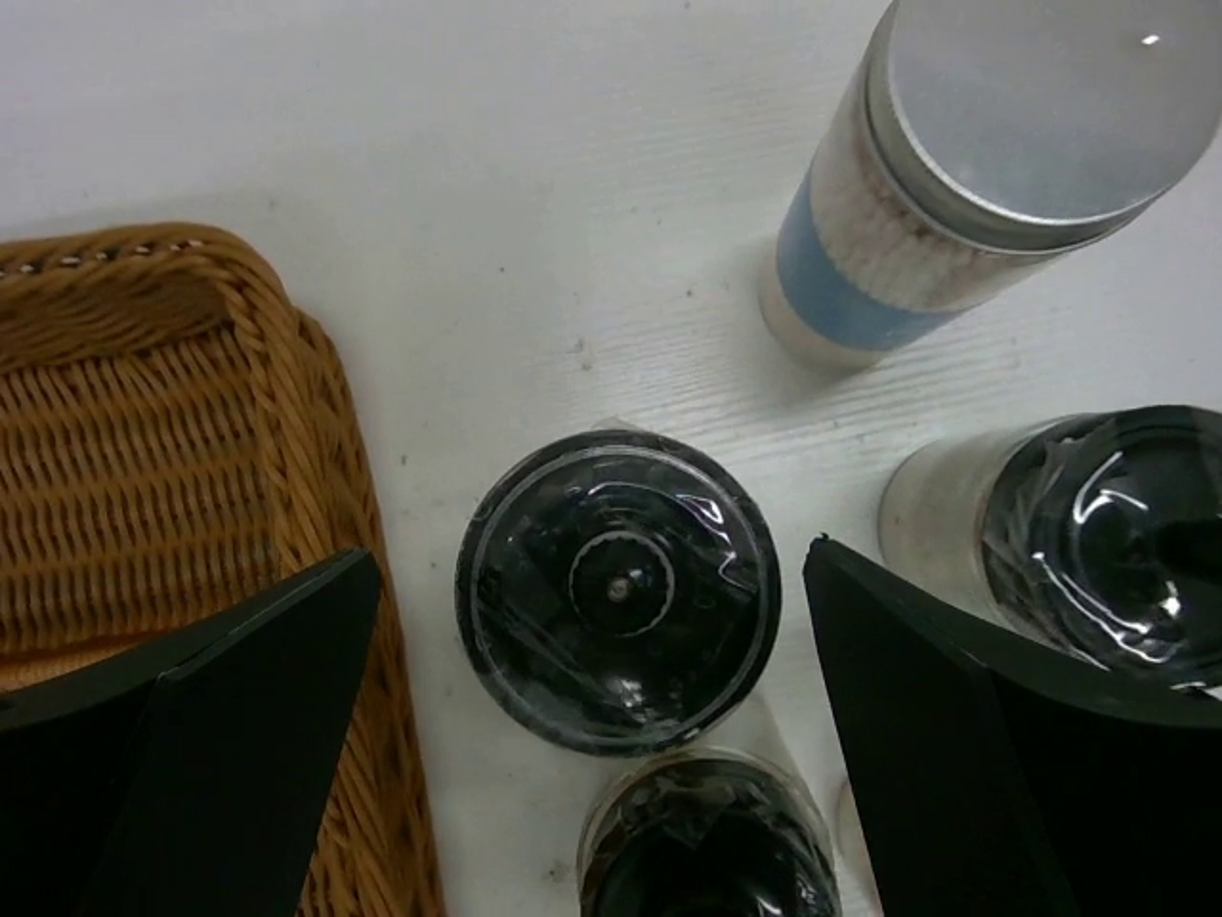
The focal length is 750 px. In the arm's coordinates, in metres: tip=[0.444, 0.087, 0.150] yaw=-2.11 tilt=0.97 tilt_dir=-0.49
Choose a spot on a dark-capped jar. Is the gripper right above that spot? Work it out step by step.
Dark-capped jar: at (615, 589)
Where the gripper would land: (589, 562)
Gap right in the image: about 0.006 m
Gap up in the image: about -0.004 m
Image right, in the arm's axes = (cos(yaw), sin(yaw)) = (cos(-2.11), sin(-2.11)) = (-0.513, -0.858)
Image up, in the arm's axes = (-sin(yaw), cos(yaw)) = (0.858, -0.513)
Move = gap right * image right + gap up * image up = 0.006 * (-0.513, -0.858) + (-0.004) * (0.858, -0.513) = (-0.007, -0.003) m
Target = tip + move = (0.444, 0.087) + (-0.007, -0.003) = (0.437, 0.084) m
Distance to move = sqrt((-0.007)^2 + (-0.003)^2) = 0.008 m
Lined up (within 0.02 m)? 0.008 < 0.02, so yes
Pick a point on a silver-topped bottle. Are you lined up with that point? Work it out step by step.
Silver-topped bottle: at (1012, 153)
Where the gripper would land: (589, 562)
Gap right in the image: about 0.074 m
Gap up in the image: about 0.067 m
Image right, in the arm's axes = (cos(yaw), sin(yaw)) = (cos(-2.11), sin(-2.11)) = (-0.513, -0.858)
Image up, in the arm's axes = (-sin(yaw), cos(yaw)) = (0.858, -0.513)
Move = gap right * image right + gap up * image up = 0.074 * (-0.513, -0.858) + 0.067 * (0.858, -0.513) = (0.020, -0.098) m
Target = tip + move = (0.444, 0.087) + (0.020, -0.098) = (0.464, -0.011) m
Distance to move = sqrt(0.020^2 + (-0.098)^2) = 0.100 m
Lined up (within 0.02 m)? 0.100 >= 0.02, so no
